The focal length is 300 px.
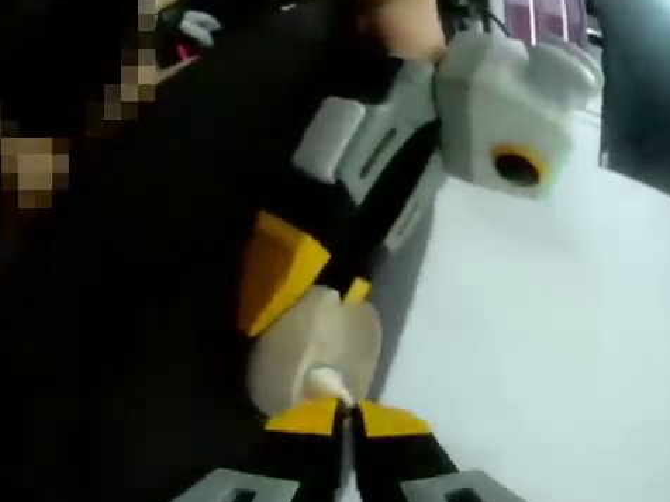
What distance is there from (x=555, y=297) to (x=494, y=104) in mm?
786

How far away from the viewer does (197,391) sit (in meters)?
0.098

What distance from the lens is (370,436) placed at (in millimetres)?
75

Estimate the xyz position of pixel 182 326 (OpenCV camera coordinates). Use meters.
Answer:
(-0.052, 0.025, 0.090)

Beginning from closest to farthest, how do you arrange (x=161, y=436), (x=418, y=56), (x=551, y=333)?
(x=161, y=436) → (x=418, y=56) → (x=551, y=333)

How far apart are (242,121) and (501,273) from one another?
812mm

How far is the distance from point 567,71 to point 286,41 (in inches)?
4.76

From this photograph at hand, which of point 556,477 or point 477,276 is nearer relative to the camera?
point 556,477

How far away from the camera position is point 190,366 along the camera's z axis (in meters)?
0.094

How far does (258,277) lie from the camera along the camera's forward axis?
111 mm

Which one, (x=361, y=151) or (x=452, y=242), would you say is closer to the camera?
(x=361, y=151)

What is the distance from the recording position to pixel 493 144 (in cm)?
11.0

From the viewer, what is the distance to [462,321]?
0.694m

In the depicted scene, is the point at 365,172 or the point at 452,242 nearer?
the point at 365,172

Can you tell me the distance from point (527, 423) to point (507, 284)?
37.7 centimetres

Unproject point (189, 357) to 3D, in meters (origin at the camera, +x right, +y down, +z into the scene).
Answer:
(-0.053, 0.038, 0.093)

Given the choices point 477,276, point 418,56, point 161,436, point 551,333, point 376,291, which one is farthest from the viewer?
point 477,276

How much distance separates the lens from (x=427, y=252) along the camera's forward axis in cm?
83.0

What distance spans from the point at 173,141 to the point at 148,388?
3.06 inches

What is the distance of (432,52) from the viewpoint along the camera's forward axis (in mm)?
107

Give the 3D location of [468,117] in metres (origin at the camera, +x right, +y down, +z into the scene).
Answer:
(0.055, -0.057, 0.108)

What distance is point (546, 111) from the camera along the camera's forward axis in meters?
0.084

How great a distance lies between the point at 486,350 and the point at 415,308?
218mm
